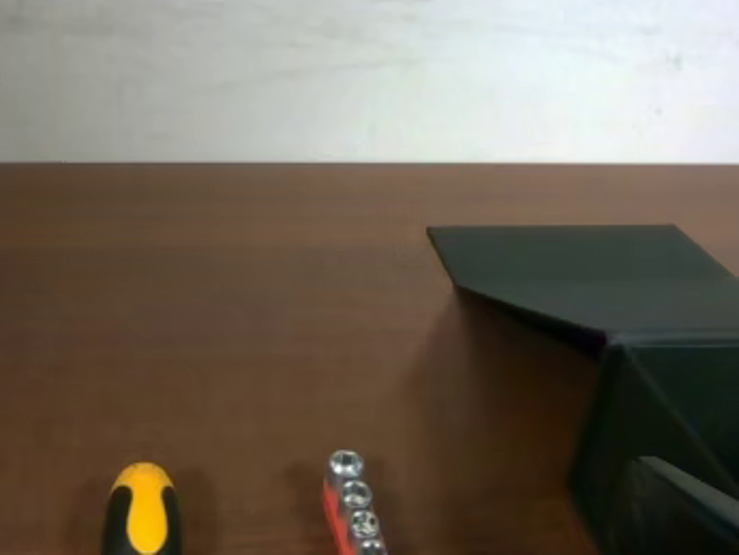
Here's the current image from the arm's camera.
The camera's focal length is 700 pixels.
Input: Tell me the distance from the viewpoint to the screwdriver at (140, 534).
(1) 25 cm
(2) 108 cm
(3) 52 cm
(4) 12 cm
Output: 1
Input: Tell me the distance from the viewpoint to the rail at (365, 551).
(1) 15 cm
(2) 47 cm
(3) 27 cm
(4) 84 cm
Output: 3
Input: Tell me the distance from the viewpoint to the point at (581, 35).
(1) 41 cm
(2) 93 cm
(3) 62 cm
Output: 3
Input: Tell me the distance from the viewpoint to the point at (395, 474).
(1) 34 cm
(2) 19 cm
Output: 1
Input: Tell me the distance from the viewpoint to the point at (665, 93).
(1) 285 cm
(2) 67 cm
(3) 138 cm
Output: 2
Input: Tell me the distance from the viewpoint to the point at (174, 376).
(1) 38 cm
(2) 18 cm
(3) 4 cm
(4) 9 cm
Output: 1
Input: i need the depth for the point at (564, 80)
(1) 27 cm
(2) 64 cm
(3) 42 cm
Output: 2
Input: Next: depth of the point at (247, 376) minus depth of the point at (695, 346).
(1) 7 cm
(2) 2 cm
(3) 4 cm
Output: 1
